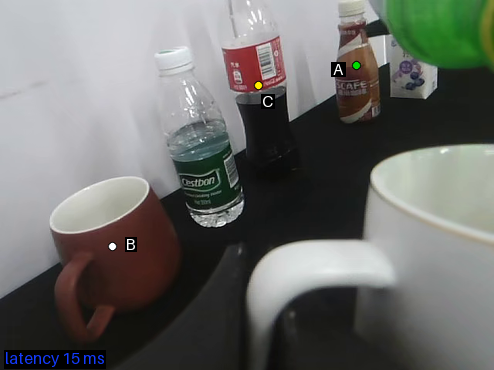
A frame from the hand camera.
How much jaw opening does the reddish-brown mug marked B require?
Somewhere near 8.4 centimeters.
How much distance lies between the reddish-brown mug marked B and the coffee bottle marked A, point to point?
My estimate is 34.7 centimeters.
